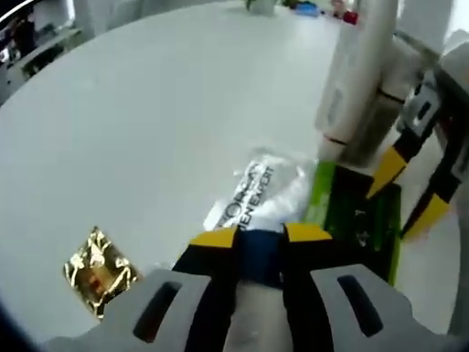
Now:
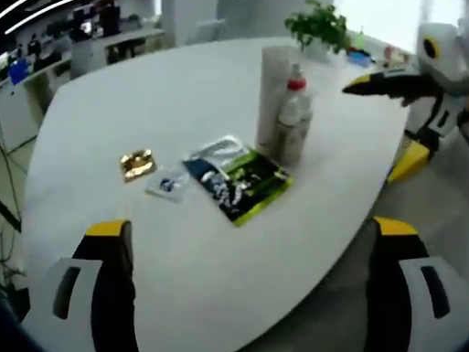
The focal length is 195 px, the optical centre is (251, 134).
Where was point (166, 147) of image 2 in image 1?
[135, 213]
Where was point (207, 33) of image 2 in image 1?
[129, 10]
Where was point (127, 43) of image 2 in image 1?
[45, 55]
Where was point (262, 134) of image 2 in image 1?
[348, 126]
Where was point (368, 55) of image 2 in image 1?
[315, 6]
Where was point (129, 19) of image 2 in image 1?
[44, 31]
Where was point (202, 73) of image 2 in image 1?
[138, 52]
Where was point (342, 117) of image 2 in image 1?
hidden
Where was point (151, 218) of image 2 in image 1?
out of view
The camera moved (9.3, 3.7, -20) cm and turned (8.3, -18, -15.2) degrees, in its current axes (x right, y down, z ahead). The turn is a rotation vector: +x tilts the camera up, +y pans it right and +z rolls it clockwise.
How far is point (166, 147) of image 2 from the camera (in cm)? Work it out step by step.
Match in image 1: (135, 213)
Lens distortion: too large to triangulate
Estimated depth ≈ 34.2 cm
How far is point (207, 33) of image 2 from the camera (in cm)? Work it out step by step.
Match in image 1: (129, 10)
Lens distortion: too large to triangulate
Estimated depth ≈ 124.9 cm
